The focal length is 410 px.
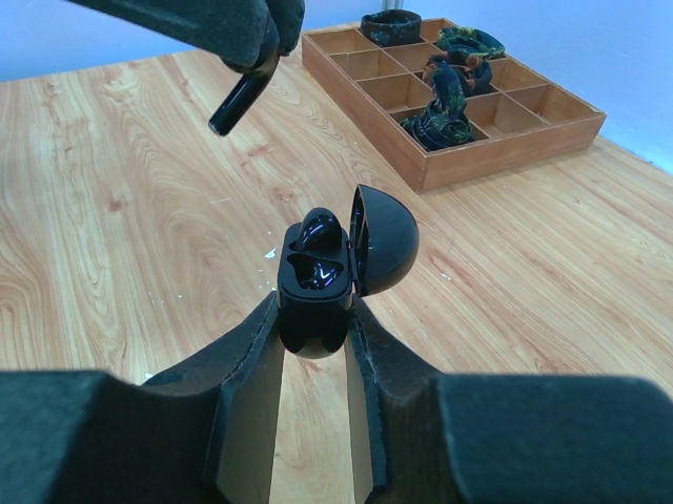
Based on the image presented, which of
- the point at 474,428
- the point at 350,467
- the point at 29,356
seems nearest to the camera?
the point at 474,428

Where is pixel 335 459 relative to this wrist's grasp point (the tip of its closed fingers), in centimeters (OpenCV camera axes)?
(0.8, 11.5, 11.1)

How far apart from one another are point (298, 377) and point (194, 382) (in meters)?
0.24

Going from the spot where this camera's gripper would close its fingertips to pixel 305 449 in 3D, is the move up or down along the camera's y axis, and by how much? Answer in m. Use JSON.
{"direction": "down", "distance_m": 0.110}

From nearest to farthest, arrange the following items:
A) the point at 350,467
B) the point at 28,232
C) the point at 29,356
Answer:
the point at 350,467, the point at 29,356, the point at 28,232

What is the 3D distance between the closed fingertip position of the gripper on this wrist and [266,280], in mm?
213

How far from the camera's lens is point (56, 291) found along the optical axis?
13.31 inches

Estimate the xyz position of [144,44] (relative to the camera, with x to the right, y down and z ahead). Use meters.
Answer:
(-0.306, -0.333, 0.657)

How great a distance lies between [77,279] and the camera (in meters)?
0.35

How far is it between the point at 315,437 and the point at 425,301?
0.14 metres

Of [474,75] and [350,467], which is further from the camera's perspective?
[474,75]

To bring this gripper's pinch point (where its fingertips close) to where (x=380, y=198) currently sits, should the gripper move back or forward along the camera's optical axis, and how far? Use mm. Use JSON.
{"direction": "back", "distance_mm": 30}

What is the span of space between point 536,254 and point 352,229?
0.33m

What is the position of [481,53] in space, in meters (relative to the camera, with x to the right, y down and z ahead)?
(0.208, -0.277, 0.572)

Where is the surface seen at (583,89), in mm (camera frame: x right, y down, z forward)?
(353, -226, 572)

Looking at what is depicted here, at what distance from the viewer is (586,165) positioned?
0.50 m

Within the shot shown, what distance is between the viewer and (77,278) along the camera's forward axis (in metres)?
0.35

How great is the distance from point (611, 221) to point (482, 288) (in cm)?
19.0

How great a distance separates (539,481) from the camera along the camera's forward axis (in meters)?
0.03

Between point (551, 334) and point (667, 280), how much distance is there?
0.477ft

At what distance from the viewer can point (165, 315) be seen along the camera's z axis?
12.88 inches

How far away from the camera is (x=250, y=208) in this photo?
0.42m

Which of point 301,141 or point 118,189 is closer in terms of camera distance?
point 118,189

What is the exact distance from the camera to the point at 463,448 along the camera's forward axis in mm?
31

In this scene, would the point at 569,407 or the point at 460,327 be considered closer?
the point at 569,407

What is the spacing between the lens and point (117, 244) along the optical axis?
377 mm

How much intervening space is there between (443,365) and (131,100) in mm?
526
